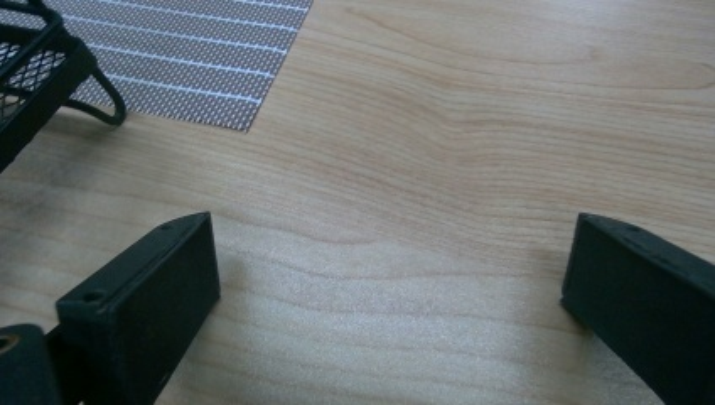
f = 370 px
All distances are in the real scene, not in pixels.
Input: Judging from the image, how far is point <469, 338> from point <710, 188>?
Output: I'd say 9.0cm.
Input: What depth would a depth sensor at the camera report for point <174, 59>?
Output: Somewhere near 13.6cm.
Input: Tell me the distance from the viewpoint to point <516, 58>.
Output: I'd say 13.5cm.
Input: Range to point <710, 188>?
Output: Point <710, 188> sits about 11.0cm away.
